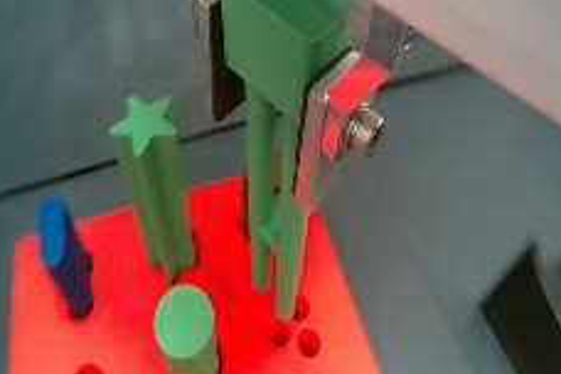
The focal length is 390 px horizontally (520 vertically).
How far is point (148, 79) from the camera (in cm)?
38.3
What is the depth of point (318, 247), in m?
0.289
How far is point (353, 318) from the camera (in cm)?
26.3
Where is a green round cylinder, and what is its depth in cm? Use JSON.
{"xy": [185, 343], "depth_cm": 20.4}
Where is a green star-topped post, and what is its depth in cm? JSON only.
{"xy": [153, 185], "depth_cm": 21.5}
